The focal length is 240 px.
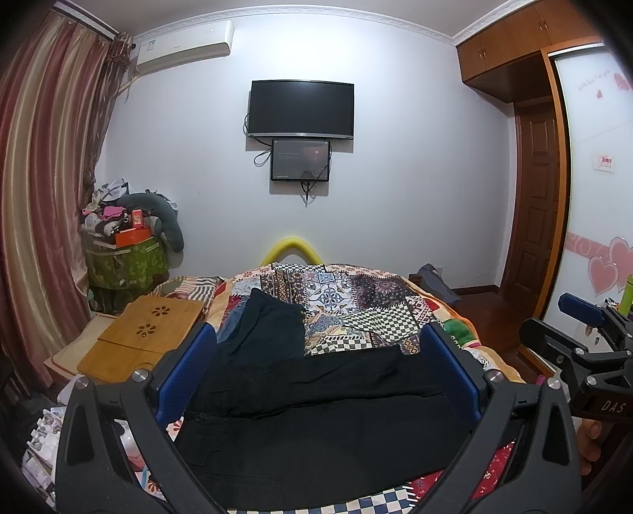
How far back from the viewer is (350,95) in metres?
1.456

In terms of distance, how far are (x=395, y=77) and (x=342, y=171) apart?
0.941m

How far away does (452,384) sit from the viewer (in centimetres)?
7.9

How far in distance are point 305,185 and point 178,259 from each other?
1.145 meters

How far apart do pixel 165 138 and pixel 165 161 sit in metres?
0.190

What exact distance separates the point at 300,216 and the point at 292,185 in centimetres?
22.9

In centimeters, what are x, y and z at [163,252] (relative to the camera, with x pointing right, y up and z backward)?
(-116.8, 2.1, -159.1)

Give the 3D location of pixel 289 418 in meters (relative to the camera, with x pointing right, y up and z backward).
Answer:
(-0.043, -0.257, -0.319)

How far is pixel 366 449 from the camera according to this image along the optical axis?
0.813 ft

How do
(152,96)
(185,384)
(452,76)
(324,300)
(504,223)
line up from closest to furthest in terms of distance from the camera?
1. (185,384)
2. (324,300)
3. (152,96)
4. (452,76)
5. (504,223)

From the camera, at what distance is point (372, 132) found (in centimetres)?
161.0

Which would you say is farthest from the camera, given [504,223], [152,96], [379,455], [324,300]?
[504,223]

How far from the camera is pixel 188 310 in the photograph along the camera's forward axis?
82.4cm

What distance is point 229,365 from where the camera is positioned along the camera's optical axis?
53.6cm

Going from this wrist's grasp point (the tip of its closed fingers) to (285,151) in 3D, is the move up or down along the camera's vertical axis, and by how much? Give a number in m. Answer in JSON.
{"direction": "up", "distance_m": 0.735}

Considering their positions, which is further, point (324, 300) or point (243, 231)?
point (243, 231)

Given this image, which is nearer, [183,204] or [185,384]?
[185,384]

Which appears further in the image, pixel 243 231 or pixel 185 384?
pixel 243 231

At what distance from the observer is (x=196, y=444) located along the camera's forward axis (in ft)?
0.902

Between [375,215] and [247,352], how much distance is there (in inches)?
57.85

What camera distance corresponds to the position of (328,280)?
102.3cm

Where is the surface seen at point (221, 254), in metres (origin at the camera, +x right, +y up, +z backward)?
(-0.724, 0.012, -1.745)

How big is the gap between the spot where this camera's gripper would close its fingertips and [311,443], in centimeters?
26.6

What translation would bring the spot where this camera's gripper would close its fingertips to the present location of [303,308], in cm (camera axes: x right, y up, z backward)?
(-5.2, -15.9, -75.2)

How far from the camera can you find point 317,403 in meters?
0.356

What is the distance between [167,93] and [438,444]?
2.336 meters

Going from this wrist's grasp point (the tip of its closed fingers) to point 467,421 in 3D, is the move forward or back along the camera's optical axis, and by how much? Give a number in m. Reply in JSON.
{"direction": "back", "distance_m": 0.069}
